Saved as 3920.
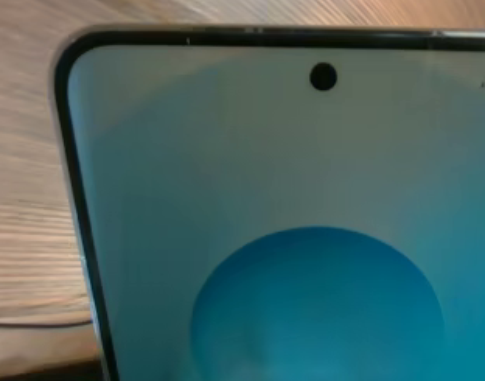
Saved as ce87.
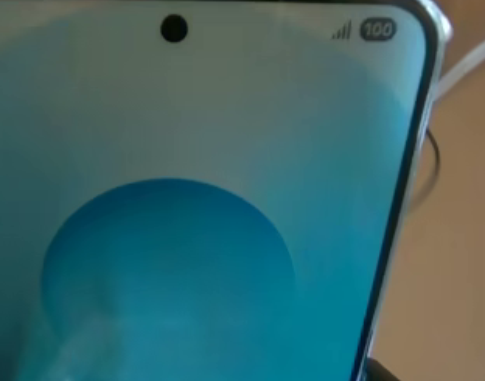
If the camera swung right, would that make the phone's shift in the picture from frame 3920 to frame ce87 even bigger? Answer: yes
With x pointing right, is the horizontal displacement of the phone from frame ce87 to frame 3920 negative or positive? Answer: positive
